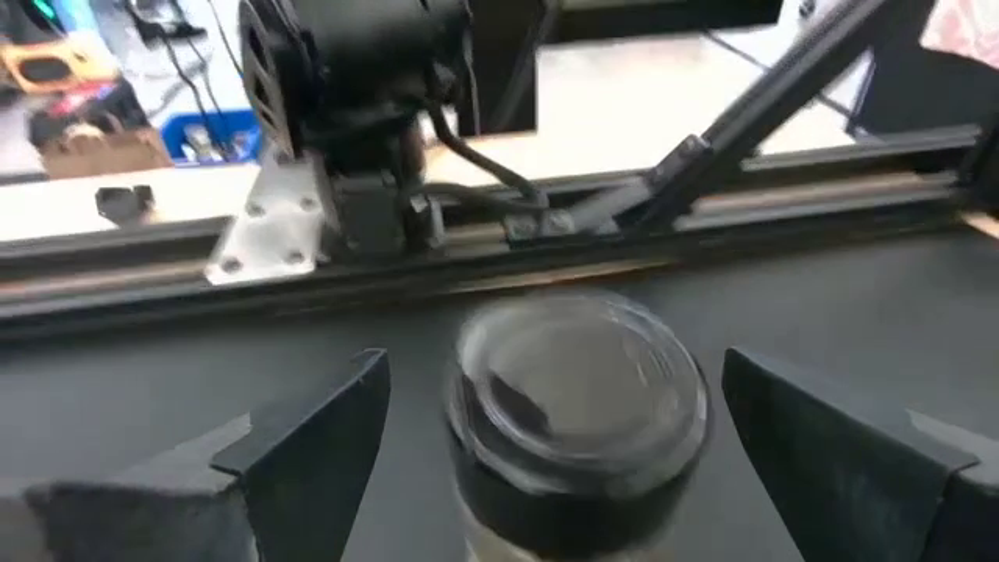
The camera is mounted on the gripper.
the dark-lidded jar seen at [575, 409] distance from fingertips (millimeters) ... 42
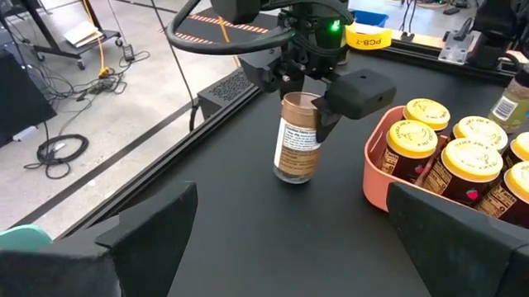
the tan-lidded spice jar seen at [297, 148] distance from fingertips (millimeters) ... 229
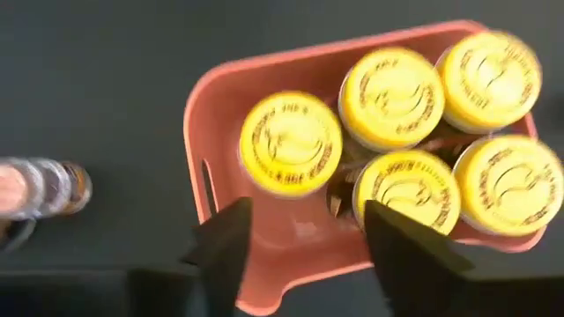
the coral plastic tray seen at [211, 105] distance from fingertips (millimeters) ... 104
